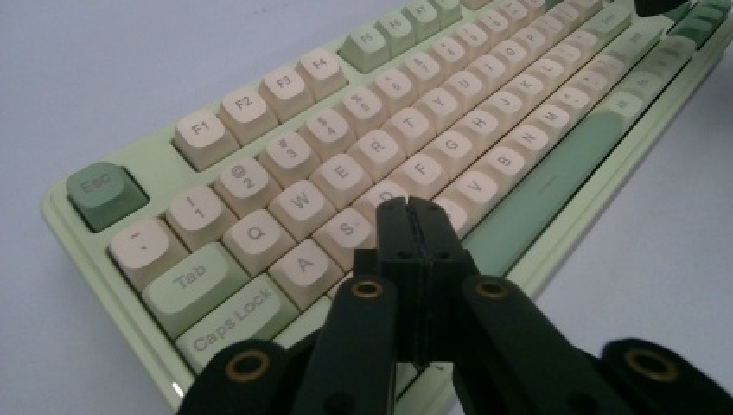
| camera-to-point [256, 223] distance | 124 millimetres |
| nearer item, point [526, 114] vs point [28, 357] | point [28, 357] |
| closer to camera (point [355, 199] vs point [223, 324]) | point [223, 324] |
